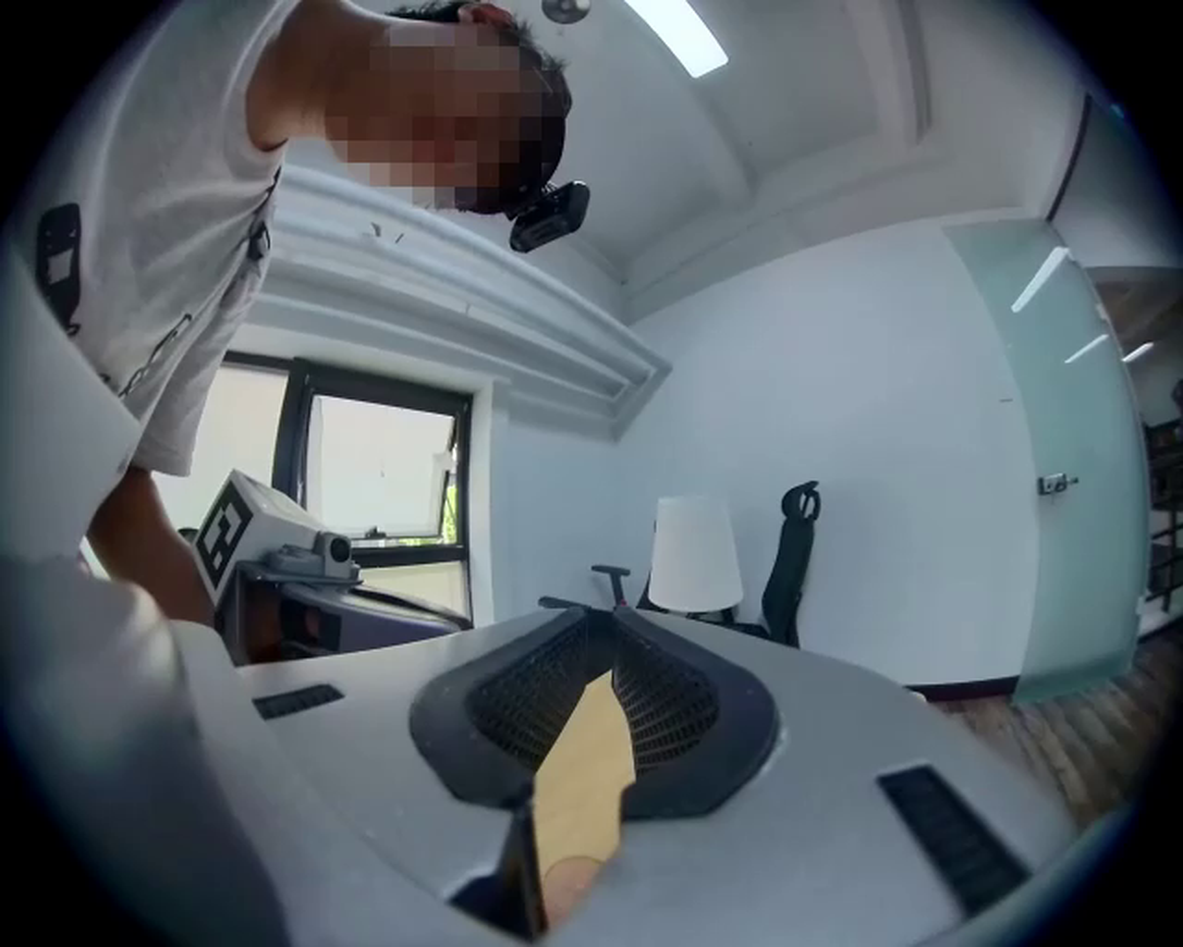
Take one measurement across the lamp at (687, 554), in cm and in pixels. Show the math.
Actual size ≈ 13.0 cm
Endpoints: (653, 554), (736, 554)
Size in pixels = 736 − 653 = 83 px
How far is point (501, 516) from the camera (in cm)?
135.3
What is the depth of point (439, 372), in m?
1.260
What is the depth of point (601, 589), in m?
1.771
